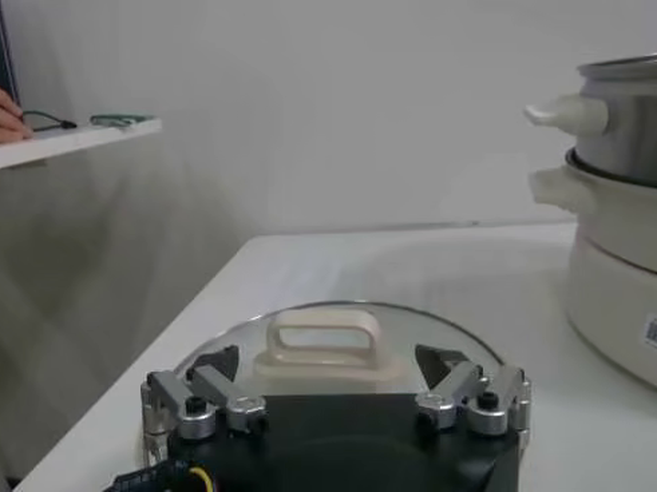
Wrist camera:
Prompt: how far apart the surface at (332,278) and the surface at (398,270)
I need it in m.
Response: Around 0.082 m.

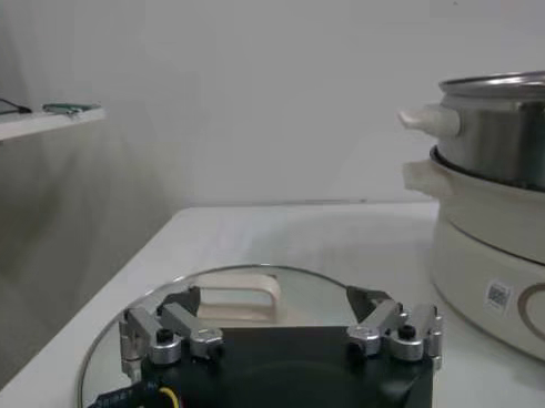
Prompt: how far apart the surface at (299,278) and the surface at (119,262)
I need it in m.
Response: Around 0.513 m.

